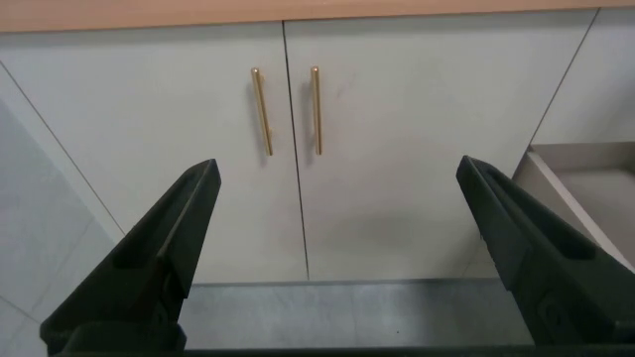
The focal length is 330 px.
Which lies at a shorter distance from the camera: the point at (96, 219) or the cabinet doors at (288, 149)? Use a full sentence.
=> In the comparison between the point at (96, 219) and the cabinet doors at (288, 149), the closer to the camera is the cabinet doors at (288, 149).
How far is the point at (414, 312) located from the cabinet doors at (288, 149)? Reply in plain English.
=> Straight-line distance, the point at (414, 312) to the cabinet doors at (288, 149): 604 mm.
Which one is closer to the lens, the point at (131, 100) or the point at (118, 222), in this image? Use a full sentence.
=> In this photo, of the point at (131, 100) and the point at (118, 222), the one closer to the camera is the point at (131, 100).
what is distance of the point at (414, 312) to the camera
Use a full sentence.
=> The picture puts the point at (414, 312) at a depth of 856 mm.
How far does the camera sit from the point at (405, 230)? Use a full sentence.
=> The camera sees the point at (405, 230) at a depth of 686 mm.
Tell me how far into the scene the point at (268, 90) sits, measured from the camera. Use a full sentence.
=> Measured from the camera, the point at (268, 90) is 456 mm away.
